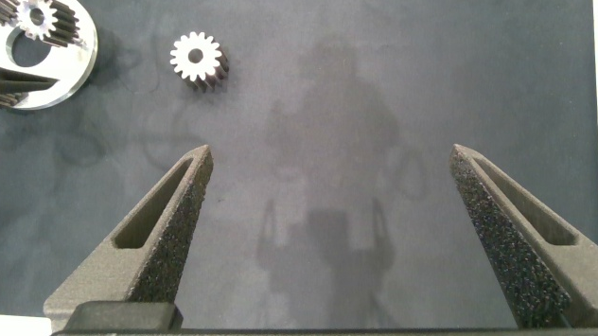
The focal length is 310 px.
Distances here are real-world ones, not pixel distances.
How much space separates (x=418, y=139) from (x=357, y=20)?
143 mm

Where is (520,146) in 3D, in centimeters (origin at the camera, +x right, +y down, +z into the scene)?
(22.5, -2.2, 30.6)

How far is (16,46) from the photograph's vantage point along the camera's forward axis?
338mm

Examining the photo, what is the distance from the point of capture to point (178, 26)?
0.334 m

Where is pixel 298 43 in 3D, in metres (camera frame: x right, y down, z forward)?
(0.000, -0.133, 0.327)

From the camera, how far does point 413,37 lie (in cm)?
32.3

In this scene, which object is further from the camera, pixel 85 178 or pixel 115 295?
pixel 85 178

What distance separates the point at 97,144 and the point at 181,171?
0.906 ft

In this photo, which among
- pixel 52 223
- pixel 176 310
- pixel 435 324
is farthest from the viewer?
pixel 52 223

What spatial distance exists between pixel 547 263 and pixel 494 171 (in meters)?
0.038

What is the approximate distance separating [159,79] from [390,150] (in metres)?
0.254

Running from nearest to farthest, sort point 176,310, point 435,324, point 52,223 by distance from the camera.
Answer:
point 176,310 < point 435,324 < point 52,223

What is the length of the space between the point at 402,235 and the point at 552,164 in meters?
0.168

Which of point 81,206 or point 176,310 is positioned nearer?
point 176,310

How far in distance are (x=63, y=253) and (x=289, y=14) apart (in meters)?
0.339

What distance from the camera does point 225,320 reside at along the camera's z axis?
297mm

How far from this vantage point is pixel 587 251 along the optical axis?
2.85 inches

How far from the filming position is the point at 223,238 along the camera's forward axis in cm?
30.6

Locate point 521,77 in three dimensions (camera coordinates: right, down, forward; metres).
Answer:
(0.232, -0.095, 0.314)

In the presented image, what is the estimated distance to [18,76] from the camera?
29.3cm

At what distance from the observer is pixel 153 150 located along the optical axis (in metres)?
0.318

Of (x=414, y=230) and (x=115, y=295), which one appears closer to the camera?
(x=115, y=295)

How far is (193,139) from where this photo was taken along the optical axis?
318mm
